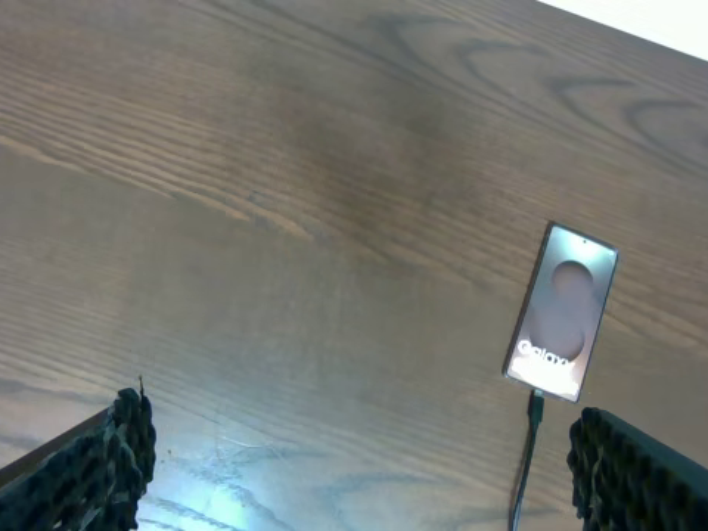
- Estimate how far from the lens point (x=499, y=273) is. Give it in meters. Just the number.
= 0.472
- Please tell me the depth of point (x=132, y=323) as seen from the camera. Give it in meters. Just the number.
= 0.429
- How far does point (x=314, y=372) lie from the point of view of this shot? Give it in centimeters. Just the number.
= 43.5
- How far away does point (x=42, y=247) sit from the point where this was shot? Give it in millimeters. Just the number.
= 434
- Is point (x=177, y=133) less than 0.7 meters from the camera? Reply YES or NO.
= YES.
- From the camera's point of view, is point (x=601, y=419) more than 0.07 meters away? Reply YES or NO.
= YES.
